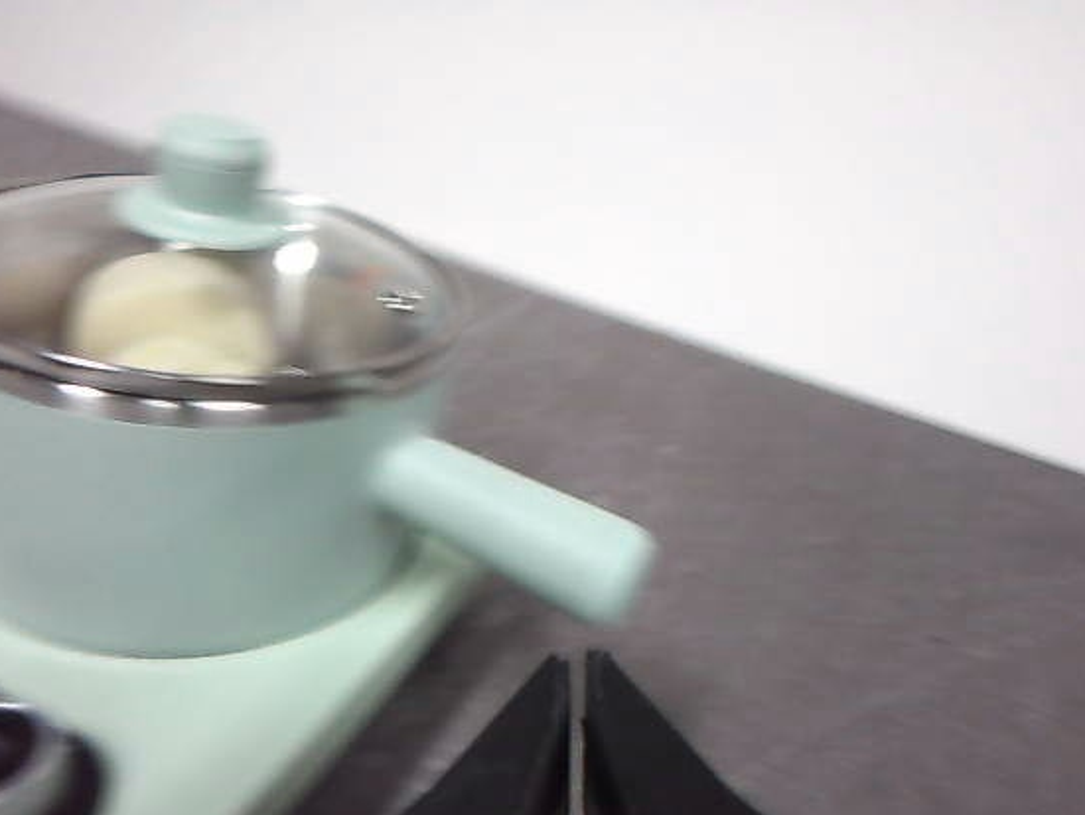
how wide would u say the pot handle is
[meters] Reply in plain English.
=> The breadth of the pot handle is about 0.027 m.
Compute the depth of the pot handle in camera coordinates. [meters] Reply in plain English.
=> The photo places the pot handle at a depth of 0.240 m.
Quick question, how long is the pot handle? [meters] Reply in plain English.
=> The actual length of the pot handle is close to 0.083 m.
